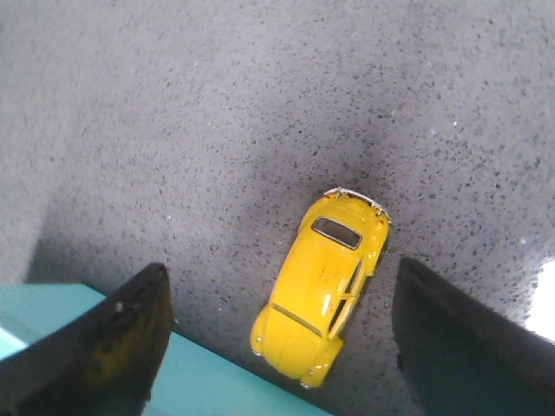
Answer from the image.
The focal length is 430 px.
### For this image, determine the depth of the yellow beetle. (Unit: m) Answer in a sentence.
The depth is 0.213 m.

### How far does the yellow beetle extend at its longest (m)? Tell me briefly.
Estimated 0.105 m.

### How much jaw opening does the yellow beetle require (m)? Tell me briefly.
About 0.043 m.

